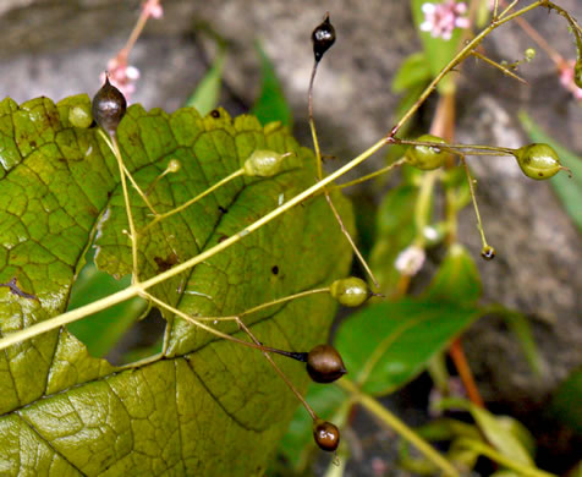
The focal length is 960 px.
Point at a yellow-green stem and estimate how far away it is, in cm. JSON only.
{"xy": [196, 198], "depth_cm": 12.1}
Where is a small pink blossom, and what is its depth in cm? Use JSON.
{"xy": [122, 76], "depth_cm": 17.9}
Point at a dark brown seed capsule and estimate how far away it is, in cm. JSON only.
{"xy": [109, 107], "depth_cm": 12.0}
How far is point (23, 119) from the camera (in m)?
0.13
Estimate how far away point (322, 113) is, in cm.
25.7
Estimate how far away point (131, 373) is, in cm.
12.9
